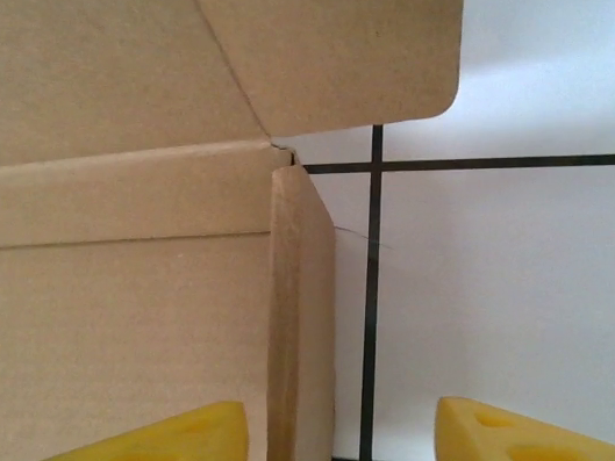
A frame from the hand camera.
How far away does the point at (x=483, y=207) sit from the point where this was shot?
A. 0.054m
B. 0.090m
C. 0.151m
C
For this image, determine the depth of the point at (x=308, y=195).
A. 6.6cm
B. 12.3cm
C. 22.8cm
B
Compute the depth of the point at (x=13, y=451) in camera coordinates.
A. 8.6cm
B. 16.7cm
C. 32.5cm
B
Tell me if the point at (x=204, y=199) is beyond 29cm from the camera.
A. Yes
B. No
B
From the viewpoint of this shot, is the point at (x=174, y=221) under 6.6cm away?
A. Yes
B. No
B
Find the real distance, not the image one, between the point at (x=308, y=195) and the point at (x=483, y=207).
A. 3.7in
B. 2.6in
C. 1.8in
B
